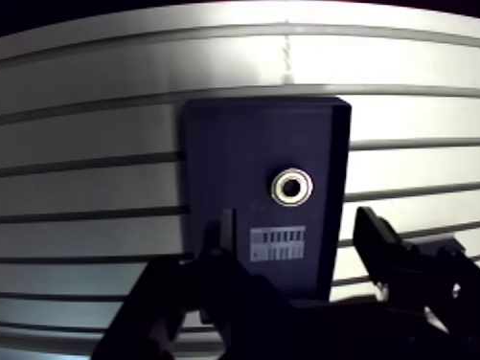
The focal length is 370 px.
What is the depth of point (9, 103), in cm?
27.4
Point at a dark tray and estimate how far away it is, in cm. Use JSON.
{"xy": [220, 153], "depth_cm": 29.8}
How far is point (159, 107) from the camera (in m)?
0.286
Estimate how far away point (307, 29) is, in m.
0.270
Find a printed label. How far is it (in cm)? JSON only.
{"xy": [279, 243], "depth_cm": 33.3}
